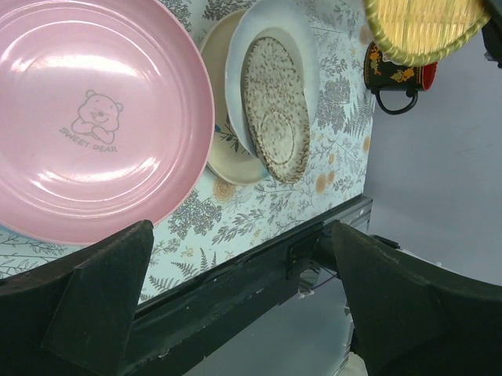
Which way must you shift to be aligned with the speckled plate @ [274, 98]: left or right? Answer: Right
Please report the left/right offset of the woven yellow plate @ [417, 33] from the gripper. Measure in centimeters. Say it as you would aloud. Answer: Right thirteen centimetres
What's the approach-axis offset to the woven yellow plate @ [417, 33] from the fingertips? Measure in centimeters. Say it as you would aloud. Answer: Sixteen centimetres
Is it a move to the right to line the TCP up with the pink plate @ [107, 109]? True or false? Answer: False
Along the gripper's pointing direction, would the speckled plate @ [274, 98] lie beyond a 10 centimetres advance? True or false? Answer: True
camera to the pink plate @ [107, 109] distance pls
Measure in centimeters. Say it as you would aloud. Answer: Twenty-five centimetres
